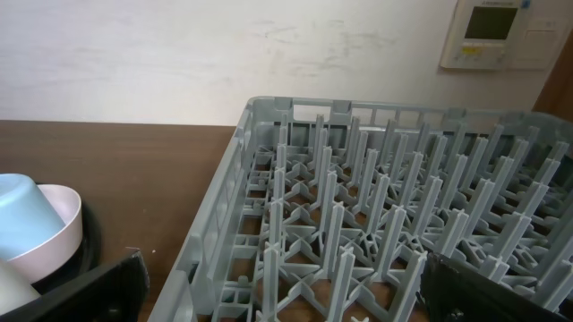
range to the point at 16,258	25 centimeters
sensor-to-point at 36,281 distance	27 centimeters
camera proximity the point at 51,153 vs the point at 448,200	the point at 448,200
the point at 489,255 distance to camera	30 centimeters
